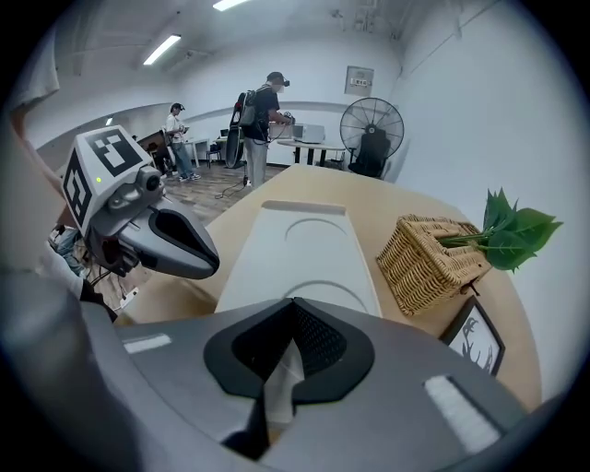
From the camera, how far is the spot at [350, 192]? -> 47cm
Say which is nearer to the lens: the spot at [192, 295] or the spot at [340, 154]. -> the spot at [192, 295]
What is the direct line distance between the spot at [340, 154] and the spot at [391, 278]? -> 284cm
What distance is the spot at [391, 278] from the camera at? -> 19cm
Along the viewing direction, how far away is the spot at [282, 239]? -> 17cm
